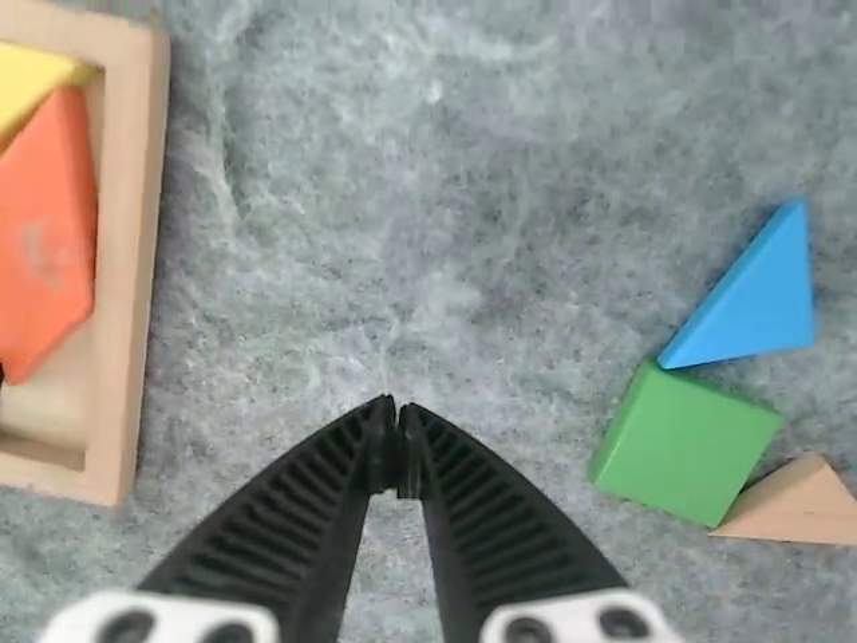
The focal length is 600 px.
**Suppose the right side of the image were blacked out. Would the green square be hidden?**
yes

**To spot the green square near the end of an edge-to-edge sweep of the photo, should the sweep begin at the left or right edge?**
left

